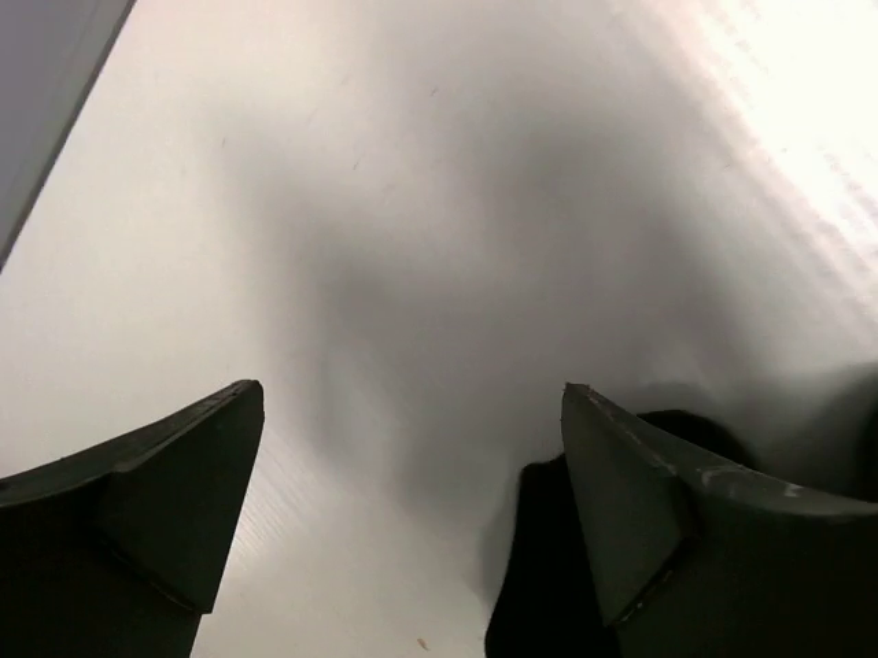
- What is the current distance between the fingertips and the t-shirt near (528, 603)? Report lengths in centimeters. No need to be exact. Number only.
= 11
